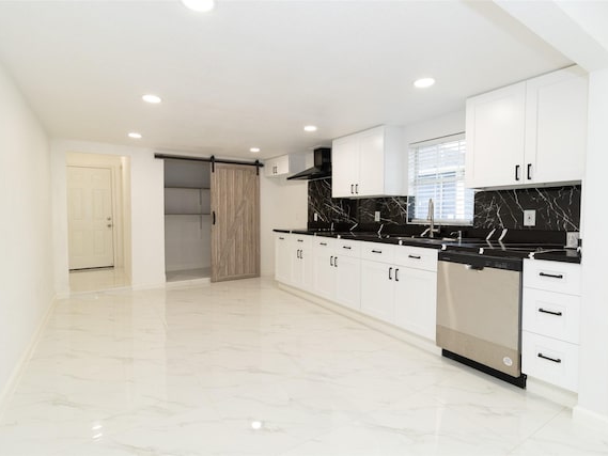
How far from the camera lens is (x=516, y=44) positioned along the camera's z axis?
2.13 metres

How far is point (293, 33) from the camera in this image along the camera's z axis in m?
2.01

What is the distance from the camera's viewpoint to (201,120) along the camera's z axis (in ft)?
12.7

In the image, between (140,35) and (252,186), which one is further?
(252,186)

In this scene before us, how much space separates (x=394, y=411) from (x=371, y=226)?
2790mm

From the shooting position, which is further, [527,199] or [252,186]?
[252,186]

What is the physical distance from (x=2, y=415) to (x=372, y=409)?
2.18 metres

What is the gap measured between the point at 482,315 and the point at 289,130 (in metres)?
2.92

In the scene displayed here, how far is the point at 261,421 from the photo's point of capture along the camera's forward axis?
79.4 inches

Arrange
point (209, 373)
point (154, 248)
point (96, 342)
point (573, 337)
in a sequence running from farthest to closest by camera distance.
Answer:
1. point (154, 248)
2. point (96, 342)
3. point (209, 373)
4. point (573, 337)

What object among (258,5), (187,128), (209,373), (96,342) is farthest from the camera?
(187,128)

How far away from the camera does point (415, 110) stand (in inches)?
138

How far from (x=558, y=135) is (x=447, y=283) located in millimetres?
1319

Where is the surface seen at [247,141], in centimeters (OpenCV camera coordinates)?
(-79, -120, 494)

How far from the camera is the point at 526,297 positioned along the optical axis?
2.32 meters

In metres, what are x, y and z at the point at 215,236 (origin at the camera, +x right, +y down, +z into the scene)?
(-1.51, 0.15, 6.06)

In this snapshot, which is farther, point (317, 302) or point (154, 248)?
point (154, 248)

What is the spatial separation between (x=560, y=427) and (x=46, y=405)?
3040 mm

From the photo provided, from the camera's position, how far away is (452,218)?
3.70m

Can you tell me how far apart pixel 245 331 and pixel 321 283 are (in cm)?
124

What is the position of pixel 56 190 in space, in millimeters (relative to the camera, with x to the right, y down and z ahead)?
(-3400, -513, 4876)

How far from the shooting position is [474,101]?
3.02m

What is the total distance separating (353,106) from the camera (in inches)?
132
